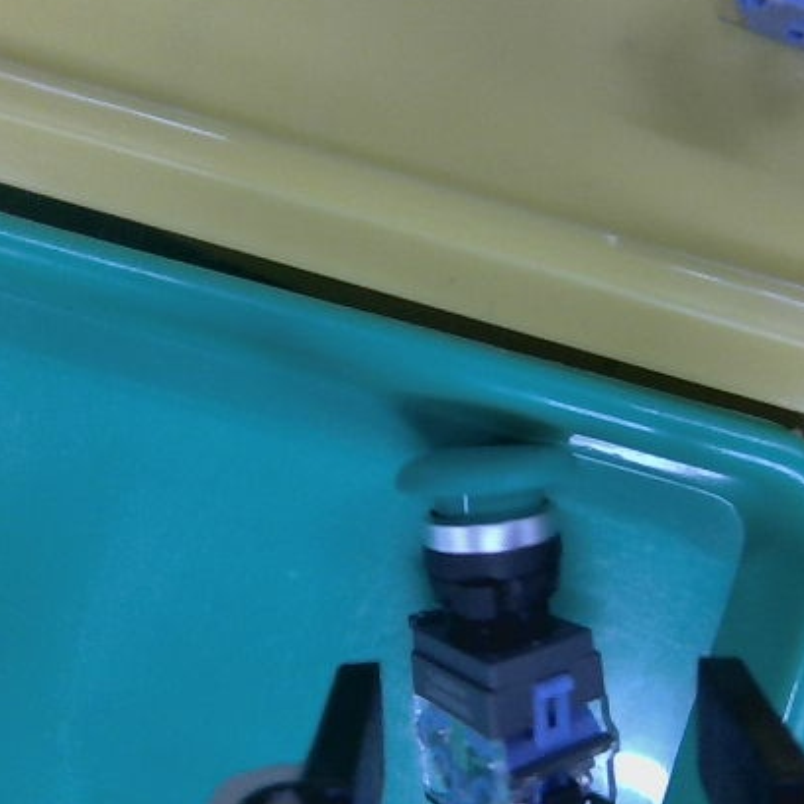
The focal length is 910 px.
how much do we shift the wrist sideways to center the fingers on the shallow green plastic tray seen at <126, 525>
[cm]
Should be 9.5 centimetres to the left.
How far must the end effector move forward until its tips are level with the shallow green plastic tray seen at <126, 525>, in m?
That'd be 0.063 metres.
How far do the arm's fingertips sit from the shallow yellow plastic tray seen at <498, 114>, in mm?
125 millimetres.
